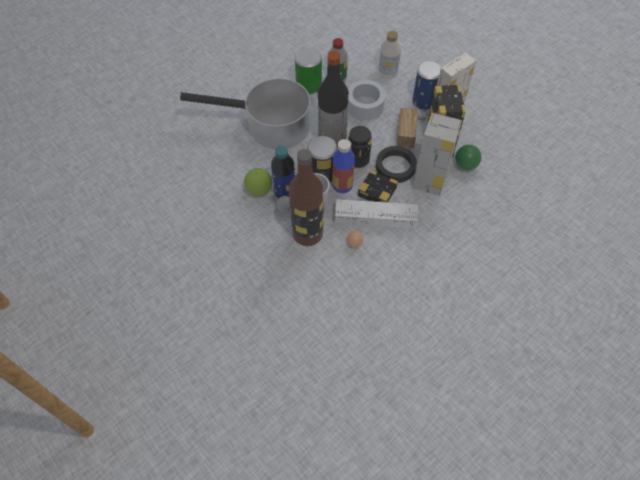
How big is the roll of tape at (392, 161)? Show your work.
Real size: about 10.4 cm
Endpoints: (378, 154), (414, 171)
Size in pixels = sqrt((414 - 378)^2 + (171 - 154)^2) = 40 px
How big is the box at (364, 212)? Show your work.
Real size: about 19.8 cm
Endpoints: (335, 211), (417, 216)
Size in pixels = sqrt((417 - 335)^2 + (216 - 211)^2) = 82 px
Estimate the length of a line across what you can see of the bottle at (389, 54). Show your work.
Real size: about 13.7 cm
Endpoints: (387, 78), (392, 31)
Size in pixels = sqrt((392 - 387)^2 + (78 - 31)^2) = 47 px
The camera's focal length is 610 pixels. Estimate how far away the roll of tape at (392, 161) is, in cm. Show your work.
Distance from the camera = focal length * real size / size in pixels = 610 * 10.4 / 40 = 158.6 cm
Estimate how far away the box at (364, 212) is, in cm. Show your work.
Distance from the camera = focal length * real size / size in pixels = 610 * 19.8 / 82 = 147.3 cm
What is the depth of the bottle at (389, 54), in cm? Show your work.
Distance from the camera = focal length * real size / size in pixels = 610 * 13.7 / 47 = 177.8 cm
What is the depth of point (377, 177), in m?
1.549
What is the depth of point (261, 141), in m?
1.628
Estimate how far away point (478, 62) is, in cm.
180.2
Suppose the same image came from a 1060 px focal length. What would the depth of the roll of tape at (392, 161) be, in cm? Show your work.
Distance from the camera = focal length * real size / size in pixels = 1060 * 10.4 / 40 = 275.6 cm
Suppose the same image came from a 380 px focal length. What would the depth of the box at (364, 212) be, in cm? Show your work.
Distance from the camera = focal length * real size / size in pixels = 380 * 19.8 / 82 = 91.8 cm
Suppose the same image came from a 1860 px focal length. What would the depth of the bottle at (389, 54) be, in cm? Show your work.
Distance from the camera = focal length * real size / size in pixels = 1860 * 13.7 / 47 = 542.2 cm
